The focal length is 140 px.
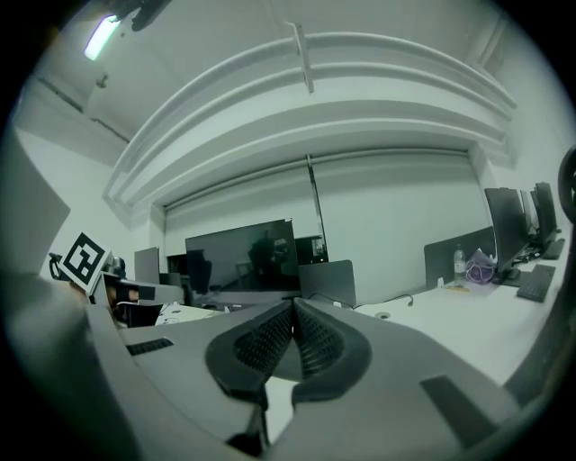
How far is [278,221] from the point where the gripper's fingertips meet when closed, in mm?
479

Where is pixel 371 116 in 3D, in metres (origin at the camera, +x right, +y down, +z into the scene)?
(0.640, -0.918, 0.785)

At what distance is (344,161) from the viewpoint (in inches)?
38.98

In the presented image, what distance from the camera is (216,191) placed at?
4.083ft

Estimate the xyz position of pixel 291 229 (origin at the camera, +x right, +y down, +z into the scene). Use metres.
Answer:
(0.005, -0.016, 0.556)

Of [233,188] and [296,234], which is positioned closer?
[296,234]

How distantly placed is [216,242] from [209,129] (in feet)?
3.222

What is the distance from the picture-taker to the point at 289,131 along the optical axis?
2.999 ft

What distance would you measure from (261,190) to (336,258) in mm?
810

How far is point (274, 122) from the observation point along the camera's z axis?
0.867 meters

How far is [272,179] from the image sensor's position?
3.658ft

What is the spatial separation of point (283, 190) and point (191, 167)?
1014mm

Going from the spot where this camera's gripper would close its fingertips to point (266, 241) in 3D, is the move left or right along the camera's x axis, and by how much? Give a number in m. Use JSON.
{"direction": "left", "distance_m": 0.090}

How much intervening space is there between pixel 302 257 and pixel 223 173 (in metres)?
1.000

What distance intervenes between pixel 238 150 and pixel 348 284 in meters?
1.210

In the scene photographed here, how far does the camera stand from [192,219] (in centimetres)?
128.9

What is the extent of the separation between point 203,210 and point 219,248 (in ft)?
2.912

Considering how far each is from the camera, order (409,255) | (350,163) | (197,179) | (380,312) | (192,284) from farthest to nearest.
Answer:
1. (197,179)
2. (350,163)
3. (409,255)
4. (192,284)
5. (380,312)

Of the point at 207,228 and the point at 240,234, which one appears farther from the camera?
the point at 207,228

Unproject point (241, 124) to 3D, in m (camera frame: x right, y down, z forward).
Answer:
(-0.371, -0.837, 0.860)

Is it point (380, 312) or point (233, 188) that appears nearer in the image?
point (380, 312)

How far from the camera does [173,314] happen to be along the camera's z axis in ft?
2.113

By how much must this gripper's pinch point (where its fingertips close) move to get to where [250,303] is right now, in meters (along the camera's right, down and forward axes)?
(-0.171, 0.268, 0.462)

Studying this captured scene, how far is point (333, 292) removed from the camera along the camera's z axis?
61.7 centimetres

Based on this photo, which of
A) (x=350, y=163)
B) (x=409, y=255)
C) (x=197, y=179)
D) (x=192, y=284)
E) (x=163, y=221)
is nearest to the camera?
(x=192, y=284)

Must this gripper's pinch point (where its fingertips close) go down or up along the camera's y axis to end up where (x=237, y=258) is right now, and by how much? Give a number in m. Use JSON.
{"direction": "down", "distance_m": 0.065}

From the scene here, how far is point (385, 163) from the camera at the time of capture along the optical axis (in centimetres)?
91.1
